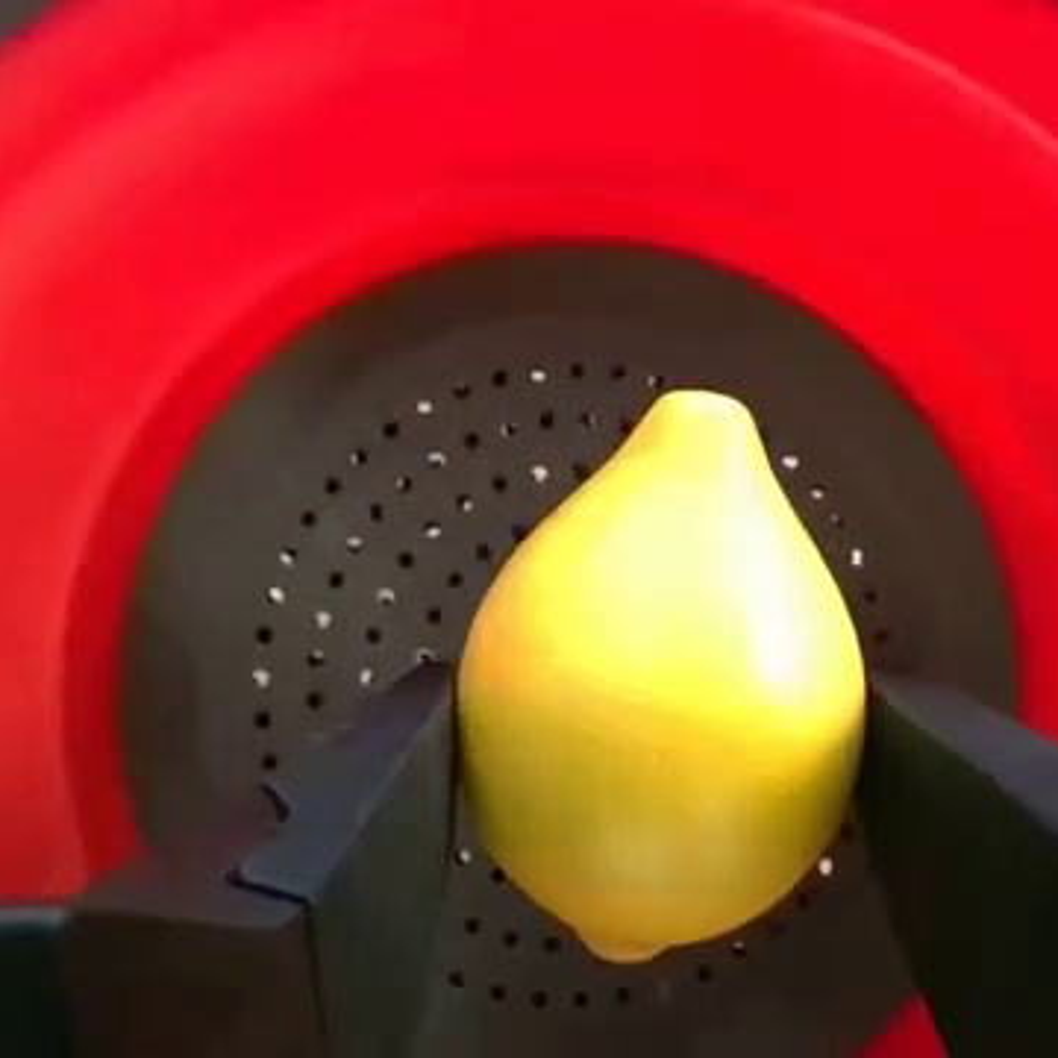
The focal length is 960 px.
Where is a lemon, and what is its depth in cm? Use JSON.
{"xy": [659, 674], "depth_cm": 8.4}
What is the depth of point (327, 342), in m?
0.141
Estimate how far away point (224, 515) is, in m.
0.141
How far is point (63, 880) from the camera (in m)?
0.117
